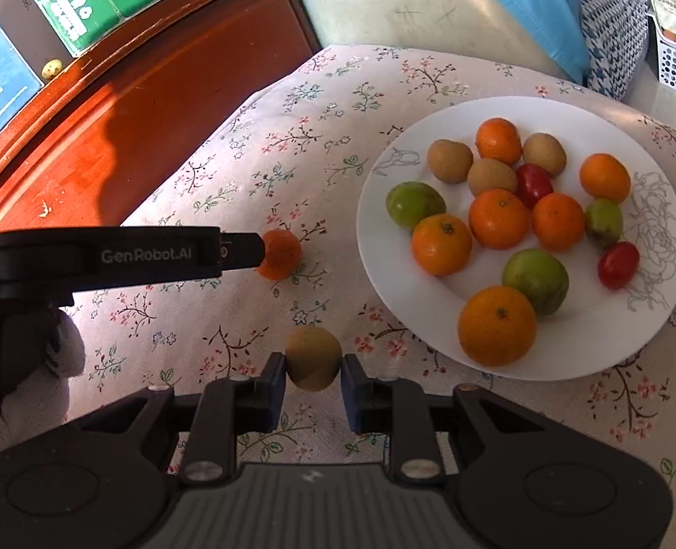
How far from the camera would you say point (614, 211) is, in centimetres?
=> 15.2cm
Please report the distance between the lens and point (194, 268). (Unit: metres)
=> 0.128m
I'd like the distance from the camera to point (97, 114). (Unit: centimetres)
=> 28.5cm
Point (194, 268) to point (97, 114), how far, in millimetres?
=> 289mm
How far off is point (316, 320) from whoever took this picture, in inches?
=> 8.3in
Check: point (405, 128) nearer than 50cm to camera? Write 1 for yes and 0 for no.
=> 1
